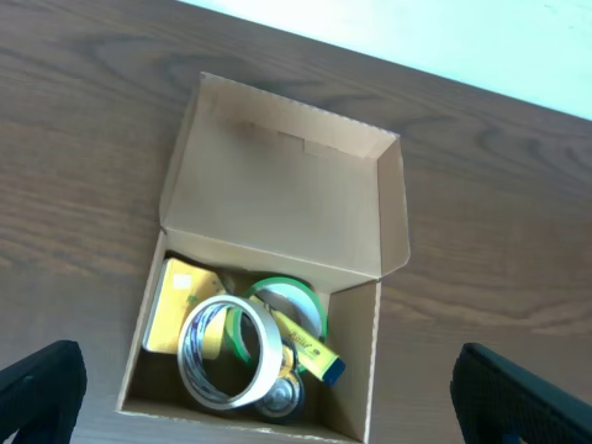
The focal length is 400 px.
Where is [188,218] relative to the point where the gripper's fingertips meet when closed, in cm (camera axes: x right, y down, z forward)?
(-7.8, -3.6, 22.0)

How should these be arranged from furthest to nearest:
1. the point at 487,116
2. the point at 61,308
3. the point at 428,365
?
the point at 487,116 → the point at 428,365 → the point at 61,308

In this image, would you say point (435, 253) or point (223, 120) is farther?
point (435, 253)

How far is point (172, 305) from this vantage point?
34.2 cm

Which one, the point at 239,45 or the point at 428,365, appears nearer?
the point at 428,365

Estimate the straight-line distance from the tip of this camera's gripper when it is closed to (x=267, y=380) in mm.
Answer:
223

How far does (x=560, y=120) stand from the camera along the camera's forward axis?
26.05 inches

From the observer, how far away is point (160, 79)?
1.468 feet

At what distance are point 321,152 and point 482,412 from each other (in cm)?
32.7

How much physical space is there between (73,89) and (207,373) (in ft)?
1.07

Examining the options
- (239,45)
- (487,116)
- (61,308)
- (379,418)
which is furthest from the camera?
(487,116)

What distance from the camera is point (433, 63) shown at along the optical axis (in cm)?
58.2

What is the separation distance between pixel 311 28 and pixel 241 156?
26.6 cm

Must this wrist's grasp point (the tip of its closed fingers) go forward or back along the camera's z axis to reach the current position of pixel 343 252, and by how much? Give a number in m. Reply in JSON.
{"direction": "forward", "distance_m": 0.259}

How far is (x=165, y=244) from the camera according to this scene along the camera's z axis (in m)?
0.33

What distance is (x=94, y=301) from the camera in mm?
362

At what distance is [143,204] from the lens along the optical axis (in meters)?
0.40

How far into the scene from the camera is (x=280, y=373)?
335 mm

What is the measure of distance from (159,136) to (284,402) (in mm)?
297

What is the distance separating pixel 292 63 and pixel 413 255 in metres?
0.29

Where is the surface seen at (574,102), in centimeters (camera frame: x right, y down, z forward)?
(43.1, -18.5, 65.2)

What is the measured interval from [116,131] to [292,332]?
0.28 m

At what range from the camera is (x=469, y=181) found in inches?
22.08

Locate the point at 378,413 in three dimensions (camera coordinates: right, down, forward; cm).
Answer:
(8.6, 20.3, 42.8)

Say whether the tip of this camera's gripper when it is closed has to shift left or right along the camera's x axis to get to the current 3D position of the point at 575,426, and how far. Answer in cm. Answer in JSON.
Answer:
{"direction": "right", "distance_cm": 5.0}

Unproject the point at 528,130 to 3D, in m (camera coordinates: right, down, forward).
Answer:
(0.350, -0.139, 0.630)

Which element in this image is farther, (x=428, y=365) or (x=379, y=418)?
(x=428, y=365)
